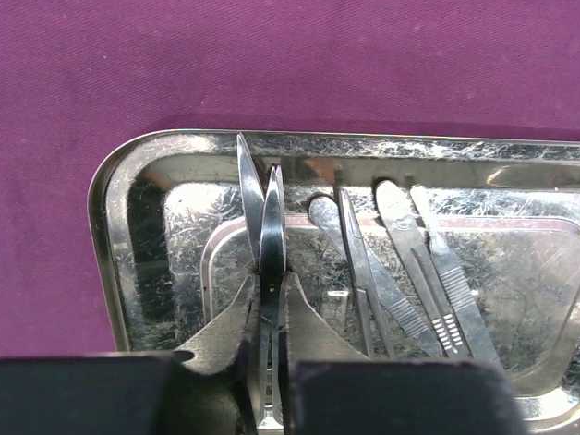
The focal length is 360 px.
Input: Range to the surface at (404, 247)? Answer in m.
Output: 0.146 meters.
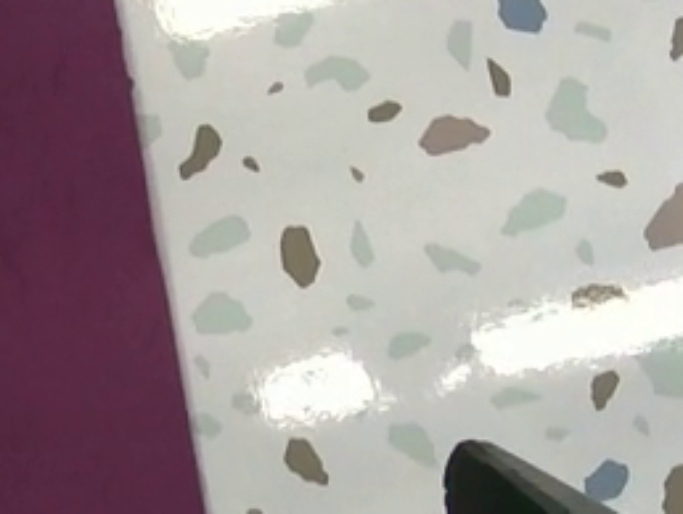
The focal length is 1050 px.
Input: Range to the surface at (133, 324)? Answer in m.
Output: 0.354 meters.
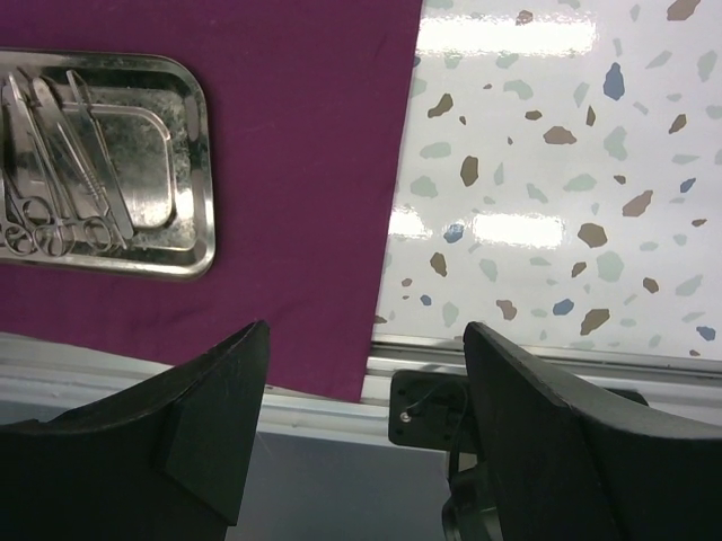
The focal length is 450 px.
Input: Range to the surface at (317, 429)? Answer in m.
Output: 0.401 meters.
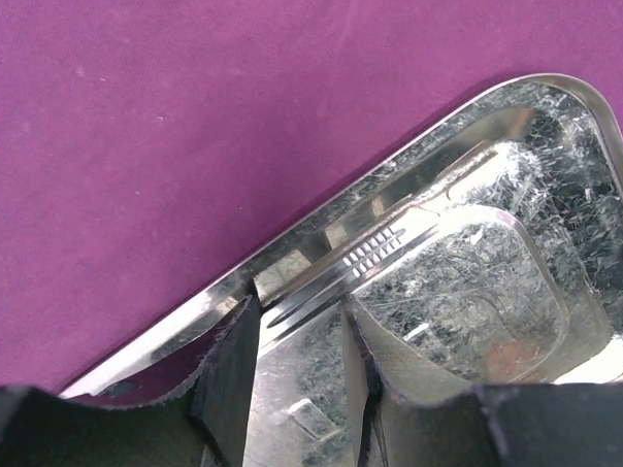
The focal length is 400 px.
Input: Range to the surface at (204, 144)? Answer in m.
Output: 0.125 meters.
